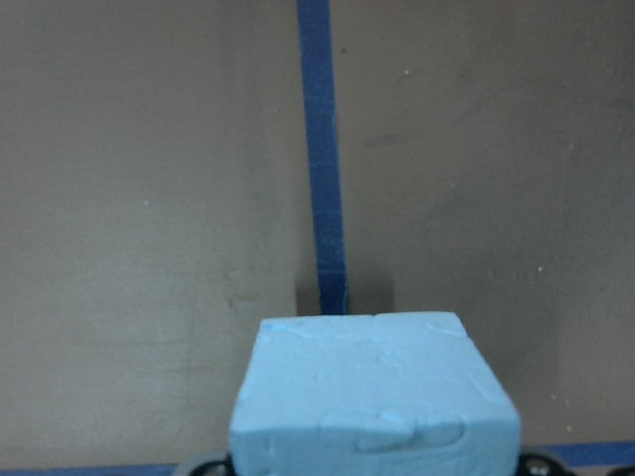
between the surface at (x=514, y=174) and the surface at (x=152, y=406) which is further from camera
The surface at (x=152, y=406) is deeper.

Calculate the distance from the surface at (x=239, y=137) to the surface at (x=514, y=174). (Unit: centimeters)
Roughly 9 centimetres.

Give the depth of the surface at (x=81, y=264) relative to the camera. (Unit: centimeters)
Looks like 18 centimetres.

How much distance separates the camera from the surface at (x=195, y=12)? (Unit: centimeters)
The surface at (x=195, y=12) sits about 15 centimetres away.

